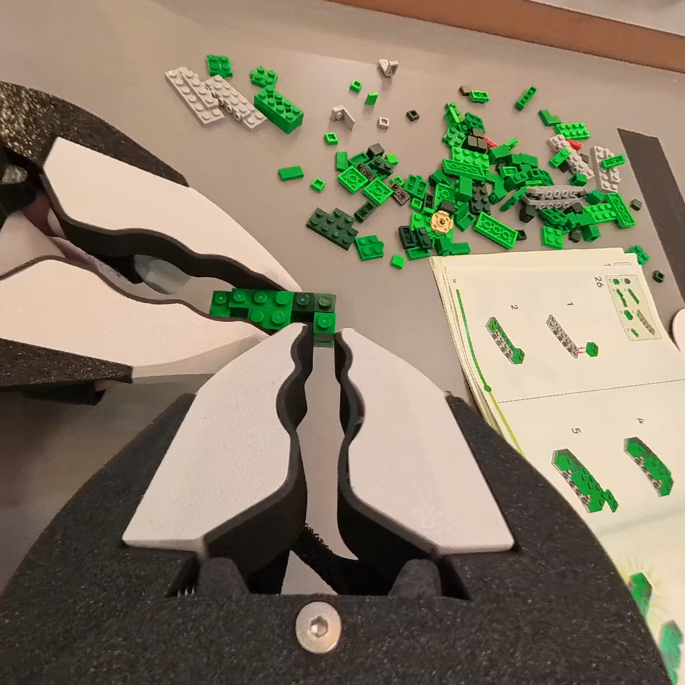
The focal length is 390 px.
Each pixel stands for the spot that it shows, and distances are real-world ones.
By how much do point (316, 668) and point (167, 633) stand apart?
1.9 cm

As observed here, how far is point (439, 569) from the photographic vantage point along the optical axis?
6.1 cm

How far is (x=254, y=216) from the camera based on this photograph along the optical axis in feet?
0.824

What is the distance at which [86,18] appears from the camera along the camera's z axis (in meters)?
0.270

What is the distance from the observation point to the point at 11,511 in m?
0.162

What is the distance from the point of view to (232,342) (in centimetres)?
12.8

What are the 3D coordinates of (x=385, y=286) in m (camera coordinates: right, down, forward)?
(0.026, -0.036, 0.260)

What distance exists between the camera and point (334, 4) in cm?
34.5

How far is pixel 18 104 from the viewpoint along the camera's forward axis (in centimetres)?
11.7

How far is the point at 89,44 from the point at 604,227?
40.8cm

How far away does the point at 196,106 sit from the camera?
0.863 feet

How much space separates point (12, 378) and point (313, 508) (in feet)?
0.481

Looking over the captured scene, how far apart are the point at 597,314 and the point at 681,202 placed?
0.177 meters

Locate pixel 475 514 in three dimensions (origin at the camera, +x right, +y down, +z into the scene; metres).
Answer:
(0.023, 0.030, 0.068)

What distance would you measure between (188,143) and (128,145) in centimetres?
14.5

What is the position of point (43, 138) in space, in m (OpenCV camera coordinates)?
(-0.093, -0.063, 0.118)

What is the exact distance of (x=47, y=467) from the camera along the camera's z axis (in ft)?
0.565
